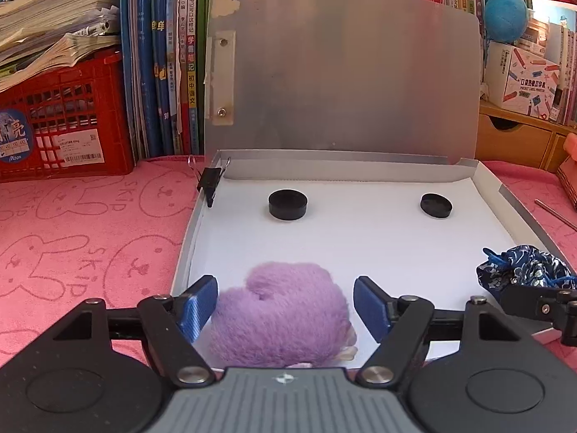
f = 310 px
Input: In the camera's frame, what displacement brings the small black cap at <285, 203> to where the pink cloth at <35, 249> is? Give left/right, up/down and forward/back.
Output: 224 mm to the left, 40 mm down, 55 mm back.
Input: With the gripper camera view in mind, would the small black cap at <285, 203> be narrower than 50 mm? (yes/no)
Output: Yes.
